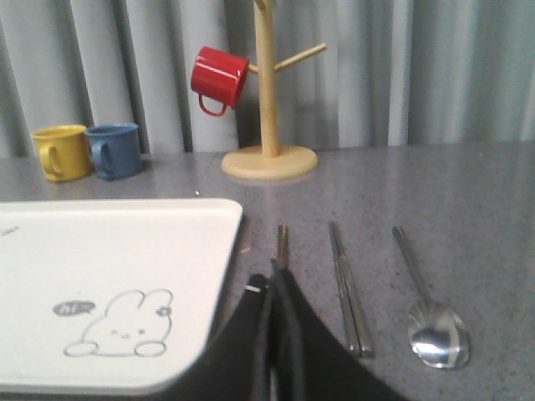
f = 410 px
Is the spoon located on the left relative to the gripper in this image? (Y/N)
N
How far ahead of the fingertips is the tray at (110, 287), measured along the gripper's pointing direction? [inches] A rough figure will do.
7 in along the approach axis.
Find the gripper-frame vertical offset from the pointing axis to the spoon. [inches] A rough figure will do.
Should be 4 in down.
